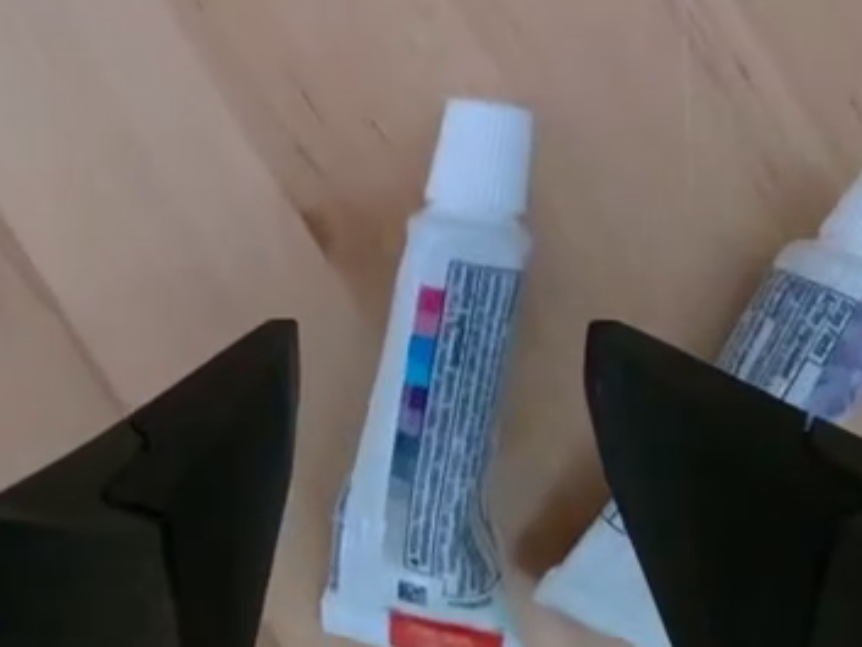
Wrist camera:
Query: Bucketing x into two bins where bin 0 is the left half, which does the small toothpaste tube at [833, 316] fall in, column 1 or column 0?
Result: column 1
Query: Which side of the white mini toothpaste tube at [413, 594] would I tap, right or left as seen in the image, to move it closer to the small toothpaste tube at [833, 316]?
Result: left
